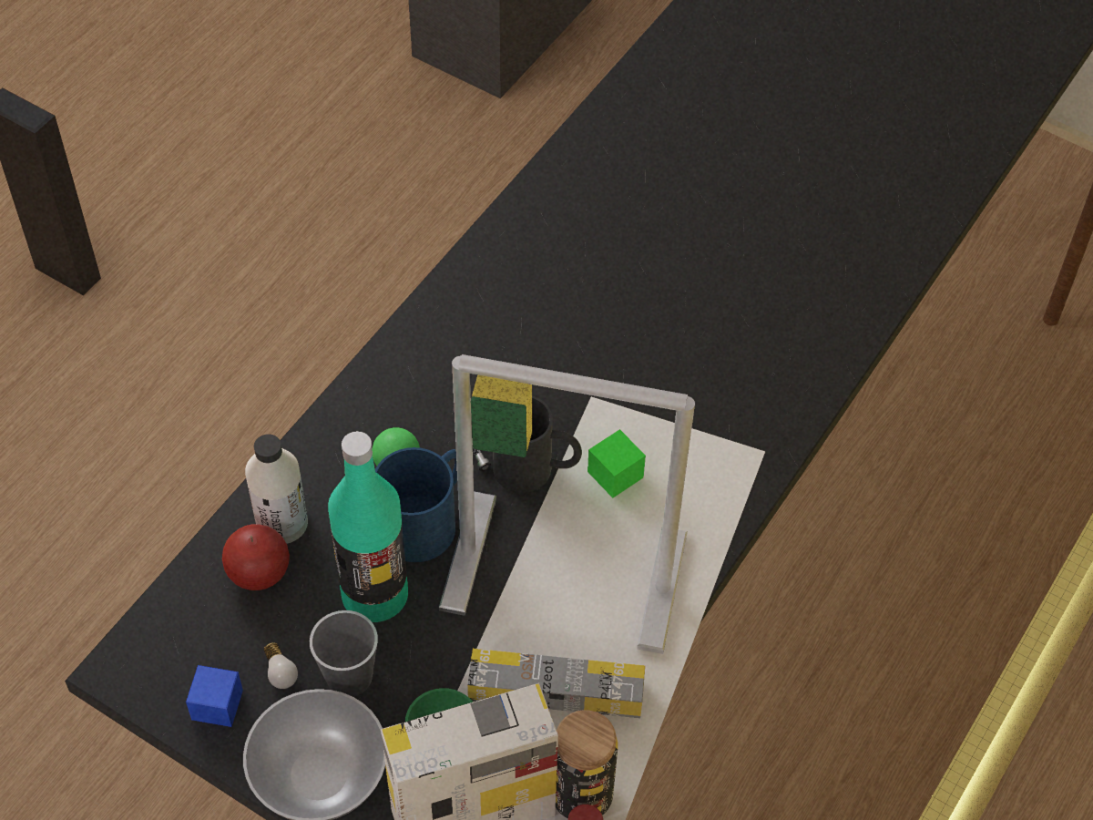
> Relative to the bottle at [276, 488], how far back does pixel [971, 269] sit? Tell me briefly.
Just about 4.4 ft.
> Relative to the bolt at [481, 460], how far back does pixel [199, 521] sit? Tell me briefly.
Just about 2.9 ft.
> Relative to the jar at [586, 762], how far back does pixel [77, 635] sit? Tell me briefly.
Just about 3.6 ft.
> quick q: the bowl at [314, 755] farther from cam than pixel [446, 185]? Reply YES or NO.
NO
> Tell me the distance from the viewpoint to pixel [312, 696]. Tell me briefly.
6.6 ft, roughly.
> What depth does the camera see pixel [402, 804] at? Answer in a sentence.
It's 6.0 ft away.
